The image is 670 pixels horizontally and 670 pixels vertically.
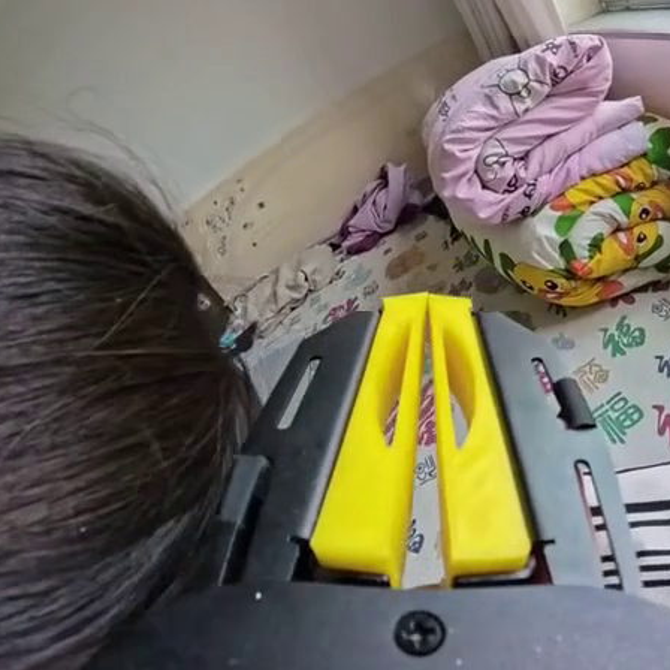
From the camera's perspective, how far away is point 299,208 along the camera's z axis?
95.18 inches

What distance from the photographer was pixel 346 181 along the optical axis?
2.31 m

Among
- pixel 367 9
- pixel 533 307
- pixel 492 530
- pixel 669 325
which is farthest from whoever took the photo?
pixel 367 9

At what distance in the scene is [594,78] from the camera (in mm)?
719

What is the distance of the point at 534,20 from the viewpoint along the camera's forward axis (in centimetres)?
107.0

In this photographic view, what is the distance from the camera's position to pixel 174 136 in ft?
7.27

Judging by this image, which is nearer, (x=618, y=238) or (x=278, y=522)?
(x=278, y=522)

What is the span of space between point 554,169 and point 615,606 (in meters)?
1.03

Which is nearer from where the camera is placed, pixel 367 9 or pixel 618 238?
pixel 618 238

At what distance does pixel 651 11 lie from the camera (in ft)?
2.65

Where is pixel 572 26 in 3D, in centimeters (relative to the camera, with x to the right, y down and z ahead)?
(77.6, -109.2, 106.3)

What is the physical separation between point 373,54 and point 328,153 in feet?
1.96

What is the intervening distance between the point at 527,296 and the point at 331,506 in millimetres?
1293

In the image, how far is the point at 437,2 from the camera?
1717 millimetres

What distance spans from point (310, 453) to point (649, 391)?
3.196ft

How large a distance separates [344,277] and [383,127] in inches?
34.37

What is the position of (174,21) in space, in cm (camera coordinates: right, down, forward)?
(-95.9, -163.4, 184.9)

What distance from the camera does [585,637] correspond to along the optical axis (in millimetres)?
39

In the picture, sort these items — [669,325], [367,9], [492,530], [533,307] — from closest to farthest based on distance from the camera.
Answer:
[492,530], [669,325], [533,307], [367,9]

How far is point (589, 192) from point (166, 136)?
224.9 centimetres

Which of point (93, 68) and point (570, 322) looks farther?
point (93, 68)

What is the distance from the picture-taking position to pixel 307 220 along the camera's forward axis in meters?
2.44

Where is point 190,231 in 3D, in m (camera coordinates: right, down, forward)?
(-0.911, -0.623, 2.531)
